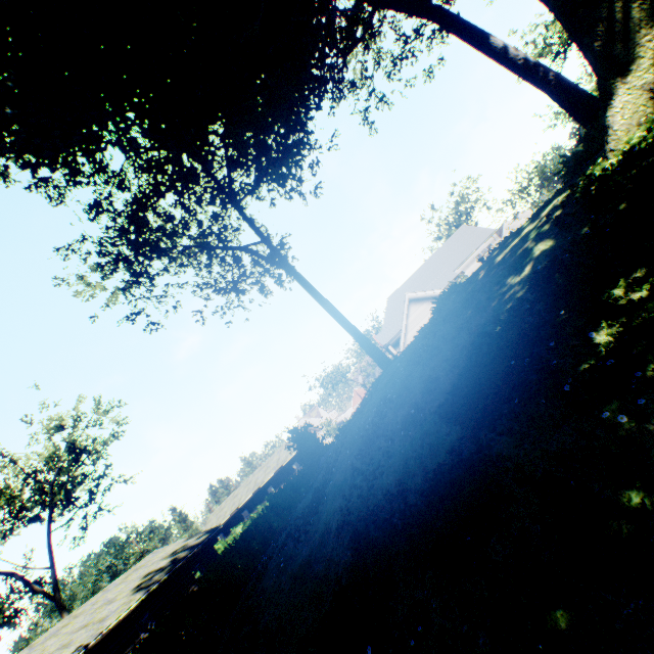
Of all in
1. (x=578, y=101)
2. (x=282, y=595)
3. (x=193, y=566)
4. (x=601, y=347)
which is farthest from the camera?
(x=193, y=566)

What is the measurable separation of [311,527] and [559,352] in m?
7.45

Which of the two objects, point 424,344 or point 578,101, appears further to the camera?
point 578,101

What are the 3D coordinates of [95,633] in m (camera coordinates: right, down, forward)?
(-11.34, 14.99, 16.02)

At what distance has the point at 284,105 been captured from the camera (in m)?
17.5

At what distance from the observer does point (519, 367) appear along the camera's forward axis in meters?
4.78

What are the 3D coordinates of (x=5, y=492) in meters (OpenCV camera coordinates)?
(-26.09, 13.40, 26.55)

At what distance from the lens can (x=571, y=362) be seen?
3.98 meters

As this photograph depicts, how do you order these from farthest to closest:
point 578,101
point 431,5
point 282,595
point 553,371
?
point 431,5
point 578,101
point 282,595
point 553,371

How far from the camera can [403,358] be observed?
442 inches

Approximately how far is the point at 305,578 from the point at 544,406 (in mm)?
5900

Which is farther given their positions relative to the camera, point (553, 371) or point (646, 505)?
point (553, 371)

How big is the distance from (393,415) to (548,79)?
1268cm

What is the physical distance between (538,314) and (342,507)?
5688 mm

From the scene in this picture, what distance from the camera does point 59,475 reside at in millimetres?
29047

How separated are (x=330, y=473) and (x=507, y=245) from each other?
8.33m

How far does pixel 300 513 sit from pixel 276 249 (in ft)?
43.6

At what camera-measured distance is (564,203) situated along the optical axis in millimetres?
6785

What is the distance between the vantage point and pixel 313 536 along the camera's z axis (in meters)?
7.99

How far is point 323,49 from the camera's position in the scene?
1531 cm

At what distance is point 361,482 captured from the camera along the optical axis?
7312mm

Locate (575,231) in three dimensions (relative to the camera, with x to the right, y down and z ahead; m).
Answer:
(4.35, -1.67, 5.72)

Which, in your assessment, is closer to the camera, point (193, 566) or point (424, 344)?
point (424, 344)
